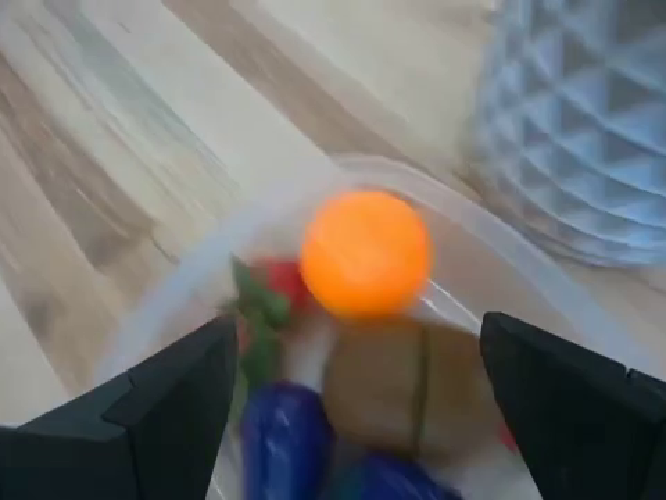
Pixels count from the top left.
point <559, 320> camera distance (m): 0.20
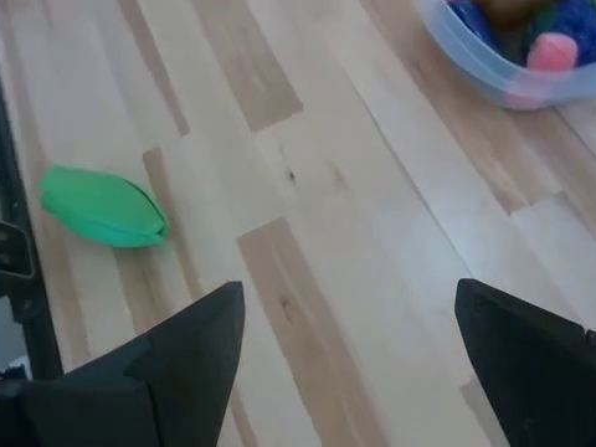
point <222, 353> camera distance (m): 0.09
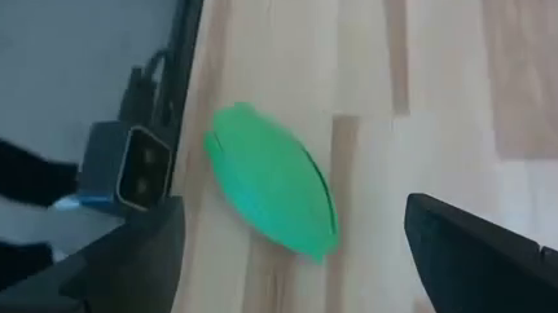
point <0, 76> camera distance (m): 1.49
